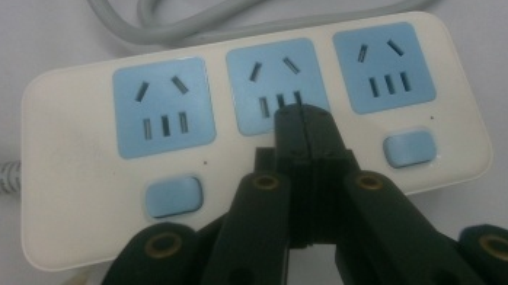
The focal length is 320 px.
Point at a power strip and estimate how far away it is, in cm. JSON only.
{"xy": [146, 125], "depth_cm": 11.1}
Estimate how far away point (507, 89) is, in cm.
15.6
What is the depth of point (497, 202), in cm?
14.0
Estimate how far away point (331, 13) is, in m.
0.160
